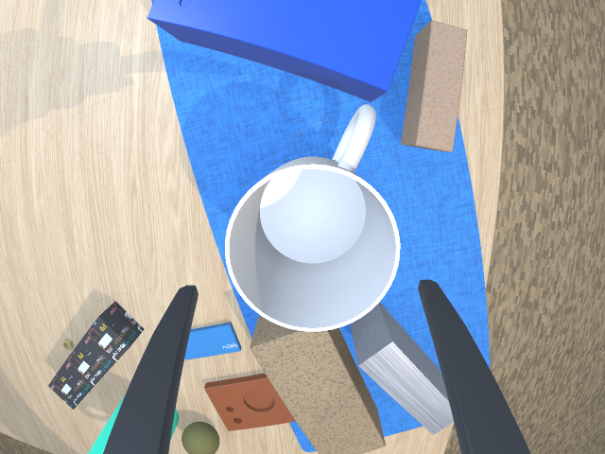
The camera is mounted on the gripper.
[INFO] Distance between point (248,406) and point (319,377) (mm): 118
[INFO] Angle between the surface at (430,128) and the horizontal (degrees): 0
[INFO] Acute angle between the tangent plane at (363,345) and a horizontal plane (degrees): 90
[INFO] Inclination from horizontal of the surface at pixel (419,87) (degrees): 90
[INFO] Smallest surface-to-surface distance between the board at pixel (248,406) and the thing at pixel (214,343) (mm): 33
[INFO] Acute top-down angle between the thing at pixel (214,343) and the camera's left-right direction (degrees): 15
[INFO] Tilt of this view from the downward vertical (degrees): 14
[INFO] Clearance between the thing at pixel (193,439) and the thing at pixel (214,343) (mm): 81
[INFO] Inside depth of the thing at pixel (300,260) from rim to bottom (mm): 106
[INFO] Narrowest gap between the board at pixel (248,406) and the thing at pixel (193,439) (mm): 12
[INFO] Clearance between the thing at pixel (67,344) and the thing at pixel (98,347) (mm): 6
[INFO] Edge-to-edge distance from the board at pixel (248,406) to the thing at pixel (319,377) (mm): 8
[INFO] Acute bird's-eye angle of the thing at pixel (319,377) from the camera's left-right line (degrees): 67
